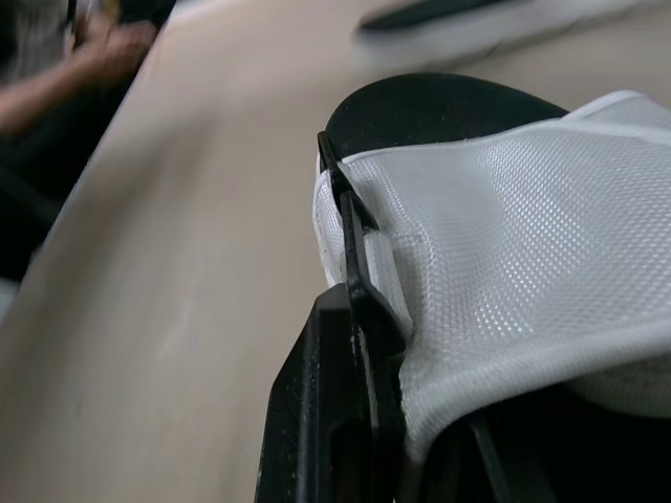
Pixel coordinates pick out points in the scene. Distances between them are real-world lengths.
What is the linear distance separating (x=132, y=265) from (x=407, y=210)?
0.170 m

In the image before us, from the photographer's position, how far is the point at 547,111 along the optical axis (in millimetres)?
129

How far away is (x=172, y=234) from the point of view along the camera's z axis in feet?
0.729

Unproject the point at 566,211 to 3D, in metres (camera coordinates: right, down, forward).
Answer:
(0.046, -0.009, 0.081)

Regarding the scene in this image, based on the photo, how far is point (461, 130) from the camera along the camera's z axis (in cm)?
12.9

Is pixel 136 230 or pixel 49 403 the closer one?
pixel 49 403

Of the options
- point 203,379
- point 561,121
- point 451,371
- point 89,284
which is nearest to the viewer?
point 451,371

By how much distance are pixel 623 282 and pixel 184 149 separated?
0.293 metres

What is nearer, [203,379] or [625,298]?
[625,298]

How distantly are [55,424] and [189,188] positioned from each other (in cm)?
14.7

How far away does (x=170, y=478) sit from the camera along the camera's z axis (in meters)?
0.124

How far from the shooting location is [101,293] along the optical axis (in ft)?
0.658

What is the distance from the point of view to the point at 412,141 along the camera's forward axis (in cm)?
12.5

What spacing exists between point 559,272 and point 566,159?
4.1 cm

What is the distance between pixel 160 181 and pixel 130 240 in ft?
0.189

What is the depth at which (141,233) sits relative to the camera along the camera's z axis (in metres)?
0.231

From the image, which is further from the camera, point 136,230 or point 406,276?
point 136,230

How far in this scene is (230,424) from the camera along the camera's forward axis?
0.433ft

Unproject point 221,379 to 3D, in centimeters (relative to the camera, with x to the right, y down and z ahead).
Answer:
(-4.1, 4.5, 14.5)

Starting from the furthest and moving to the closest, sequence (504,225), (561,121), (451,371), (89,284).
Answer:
(89,284) > (561,121) > (504,225) > (451,371)

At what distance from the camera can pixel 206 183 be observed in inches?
9.89

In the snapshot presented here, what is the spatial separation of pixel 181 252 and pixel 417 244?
6.21 inches

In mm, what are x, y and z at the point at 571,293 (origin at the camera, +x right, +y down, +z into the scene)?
(37, 6, 64)
